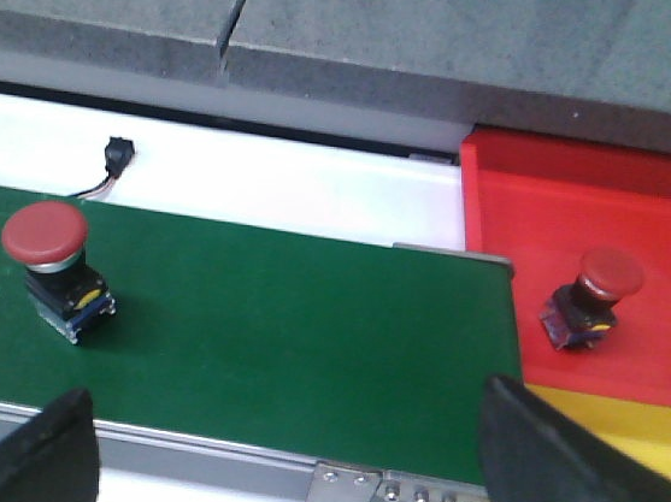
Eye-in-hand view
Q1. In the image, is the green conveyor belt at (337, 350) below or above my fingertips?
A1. above

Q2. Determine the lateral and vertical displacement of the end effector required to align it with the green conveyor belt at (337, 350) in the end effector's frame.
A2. right by 1.1 inches; down by 3.6 inches

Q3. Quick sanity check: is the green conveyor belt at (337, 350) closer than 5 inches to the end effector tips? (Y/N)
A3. N

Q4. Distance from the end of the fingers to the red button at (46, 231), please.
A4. 8.4 inches

